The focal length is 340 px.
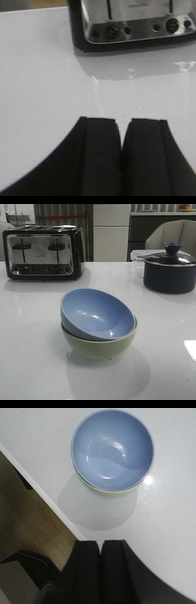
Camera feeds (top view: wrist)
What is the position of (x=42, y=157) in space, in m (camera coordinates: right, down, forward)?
(-0.069, 0.074, 0.441)

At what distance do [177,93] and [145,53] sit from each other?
0.479 feet

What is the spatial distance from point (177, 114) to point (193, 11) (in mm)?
235

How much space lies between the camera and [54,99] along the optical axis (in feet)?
1.783

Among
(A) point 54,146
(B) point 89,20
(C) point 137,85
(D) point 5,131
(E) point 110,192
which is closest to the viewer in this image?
(E) point 110,192

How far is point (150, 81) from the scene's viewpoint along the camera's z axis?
0.555 metres

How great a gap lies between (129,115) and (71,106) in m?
0.093

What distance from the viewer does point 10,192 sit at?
7.8cm

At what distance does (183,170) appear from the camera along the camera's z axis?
0.089 m

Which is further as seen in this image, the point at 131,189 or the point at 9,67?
the point at 9,67

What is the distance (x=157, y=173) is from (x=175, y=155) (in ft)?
0.035

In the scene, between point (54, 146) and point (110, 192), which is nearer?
point (110, 192)

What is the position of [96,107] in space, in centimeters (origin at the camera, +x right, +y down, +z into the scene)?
(-0.1, 1.5, 51.2)

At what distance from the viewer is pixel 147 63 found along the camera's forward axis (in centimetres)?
60.4

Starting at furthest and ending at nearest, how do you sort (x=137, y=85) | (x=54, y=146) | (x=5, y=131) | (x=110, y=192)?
(x=137, y=85) > (x=5, y=131) > (x=54, y=146) > (x=110, y=192)

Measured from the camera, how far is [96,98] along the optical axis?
1.748 ft

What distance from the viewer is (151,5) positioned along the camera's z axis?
1.978 feet

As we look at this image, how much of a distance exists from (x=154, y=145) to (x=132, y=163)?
0.46 inches

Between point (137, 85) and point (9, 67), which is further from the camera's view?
point (9, 67)

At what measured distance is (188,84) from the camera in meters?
0.538

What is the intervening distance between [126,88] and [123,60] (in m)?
0.092

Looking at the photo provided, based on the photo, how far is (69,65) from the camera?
2.062 ft

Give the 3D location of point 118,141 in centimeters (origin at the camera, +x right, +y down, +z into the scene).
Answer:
(0.6, 1.3, 10.4)
